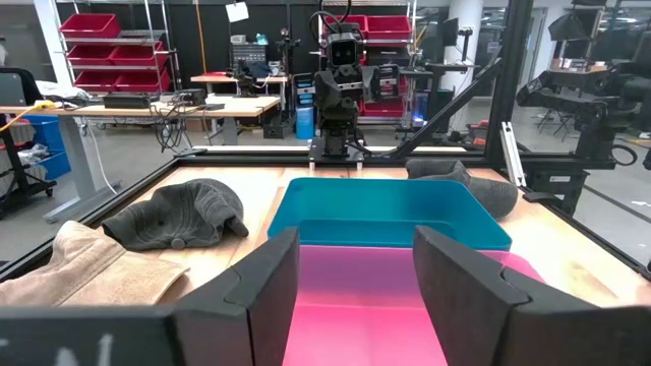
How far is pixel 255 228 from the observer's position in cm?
53.3

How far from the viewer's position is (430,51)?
3585 millimetres

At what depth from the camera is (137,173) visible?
323.2 cm

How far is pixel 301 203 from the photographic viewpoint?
20.56 inches

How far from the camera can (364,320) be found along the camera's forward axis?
0.335m

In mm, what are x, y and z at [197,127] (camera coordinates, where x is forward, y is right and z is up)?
(2958, -1175, 527)

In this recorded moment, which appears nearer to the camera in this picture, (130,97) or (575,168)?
(575,168)

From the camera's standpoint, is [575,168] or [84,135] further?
[84,135]

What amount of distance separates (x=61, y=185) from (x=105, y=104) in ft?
6.686

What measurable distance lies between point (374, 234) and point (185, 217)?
280 millimetres

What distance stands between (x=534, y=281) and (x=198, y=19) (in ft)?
15.499

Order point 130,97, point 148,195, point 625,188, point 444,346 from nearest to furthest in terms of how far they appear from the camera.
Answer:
1. point 444,346
2. point 148,195
3. point 130,97
4. point 625,188

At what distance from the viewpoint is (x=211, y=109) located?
6.780 feet

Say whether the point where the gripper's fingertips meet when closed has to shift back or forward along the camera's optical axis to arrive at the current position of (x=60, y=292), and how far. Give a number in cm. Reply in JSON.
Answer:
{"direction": "forward", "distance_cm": 20.6}

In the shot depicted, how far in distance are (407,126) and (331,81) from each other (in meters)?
3.064

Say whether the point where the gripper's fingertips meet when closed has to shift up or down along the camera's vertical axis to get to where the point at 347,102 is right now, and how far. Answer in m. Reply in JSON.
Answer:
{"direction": "up", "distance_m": 0.172}

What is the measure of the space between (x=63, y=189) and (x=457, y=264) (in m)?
4.405

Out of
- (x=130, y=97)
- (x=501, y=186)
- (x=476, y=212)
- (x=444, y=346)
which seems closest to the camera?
(x=444, y=346)

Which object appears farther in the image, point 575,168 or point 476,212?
point 575,168

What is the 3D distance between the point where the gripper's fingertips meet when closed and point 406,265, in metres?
0.241

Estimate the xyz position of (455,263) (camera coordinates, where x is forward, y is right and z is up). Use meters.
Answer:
(0.078, 0.030, -0.018)

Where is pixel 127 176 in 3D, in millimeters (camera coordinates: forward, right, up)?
(3172, -1946, 94)

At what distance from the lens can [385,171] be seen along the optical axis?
0.810 m

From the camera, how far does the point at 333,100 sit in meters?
0.567

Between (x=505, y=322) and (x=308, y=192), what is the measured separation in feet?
1.507

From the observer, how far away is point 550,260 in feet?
1.459

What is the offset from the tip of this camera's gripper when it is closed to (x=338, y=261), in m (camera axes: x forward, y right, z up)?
(0.228, 0.000, -0.058)
